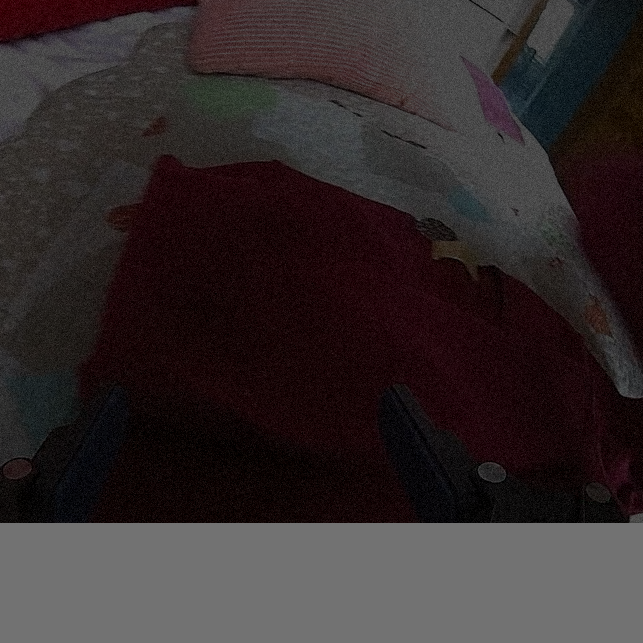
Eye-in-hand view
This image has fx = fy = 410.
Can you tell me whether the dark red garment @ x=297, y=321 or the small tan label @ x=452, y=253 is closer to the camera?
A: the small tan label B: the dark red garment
B
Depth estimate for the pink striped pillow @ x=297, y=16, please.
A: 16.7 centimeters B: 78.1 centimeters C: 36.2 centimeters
C
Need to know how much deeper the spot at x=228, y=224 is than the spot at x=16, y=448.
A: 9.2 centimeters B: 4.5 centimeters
A
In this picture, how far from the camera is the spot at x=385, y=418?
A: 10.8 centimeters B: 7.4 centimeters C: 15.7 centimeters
A
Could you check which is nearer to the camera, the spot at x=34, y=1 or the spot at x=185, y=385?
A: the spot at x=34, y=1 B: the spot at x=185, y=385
B
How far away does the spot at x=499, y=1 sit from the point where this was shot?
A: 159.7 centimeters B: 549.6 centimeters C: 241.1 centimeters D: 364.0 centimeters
A
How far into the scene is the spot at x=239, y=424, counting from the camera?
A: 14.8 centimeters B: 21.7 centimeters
A
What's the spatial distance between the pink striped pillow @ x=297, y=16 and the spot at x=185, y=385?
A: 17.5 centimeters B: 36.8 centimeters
B
